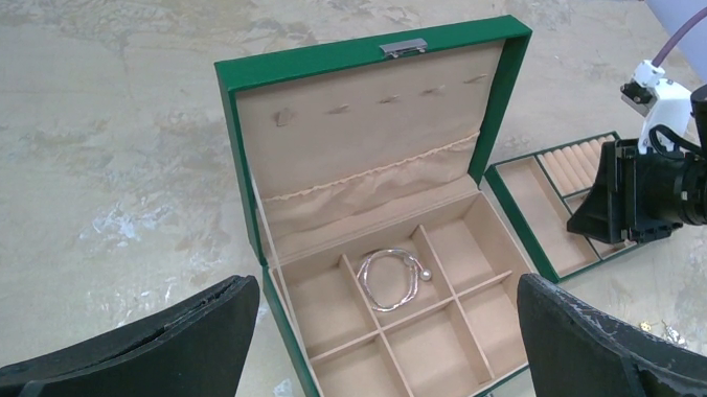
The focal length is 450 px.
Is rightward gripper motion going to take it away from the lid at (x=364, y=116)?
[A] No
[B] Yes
B
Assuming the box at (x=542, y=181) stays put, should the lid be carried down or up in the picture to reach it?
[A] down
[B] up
A
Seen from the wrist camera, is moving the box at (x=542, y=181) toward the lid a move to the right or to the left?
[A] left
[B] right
A
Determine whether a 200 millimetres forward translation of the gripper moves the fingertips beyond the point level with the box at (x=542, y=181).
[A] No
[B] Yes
A
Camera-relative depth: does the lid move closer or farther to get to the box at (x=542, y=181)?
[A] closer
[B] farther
B
